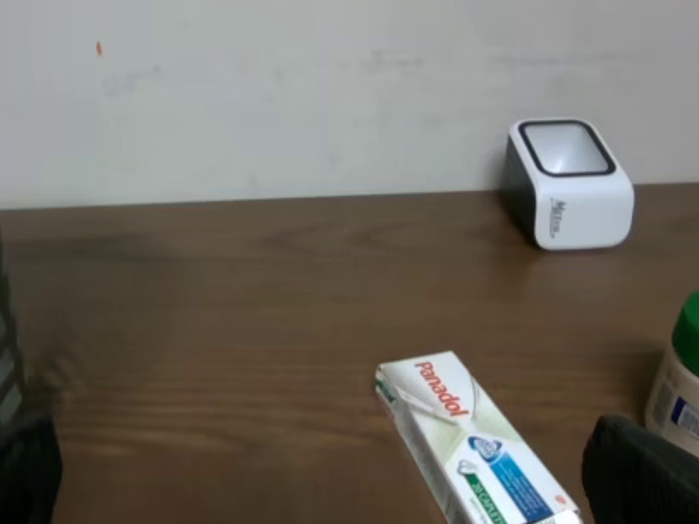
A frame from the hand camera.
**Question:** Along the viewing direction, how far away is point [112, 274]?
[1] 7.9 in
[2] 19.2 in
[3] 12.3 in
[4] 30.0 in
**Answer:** [2] 19.2 in

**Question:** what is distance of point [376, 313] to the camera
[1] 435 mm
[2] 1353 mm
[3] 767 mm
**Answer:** [1] 435 mm

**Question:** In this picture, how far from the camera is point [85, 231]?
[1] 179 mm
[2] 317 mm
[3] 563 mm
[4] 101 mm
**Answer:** [3] 563 mm

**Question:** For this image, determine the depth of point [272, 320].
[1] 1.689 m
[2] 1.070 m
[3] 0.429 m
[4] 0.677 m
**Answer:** [3] 0.429 m

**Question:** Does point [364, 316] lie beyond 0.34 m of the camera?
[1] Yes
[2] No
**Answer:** [1] Yes

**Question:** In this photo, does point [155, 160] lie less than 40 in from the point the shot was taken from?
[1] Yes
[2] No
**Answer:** [1] Yes

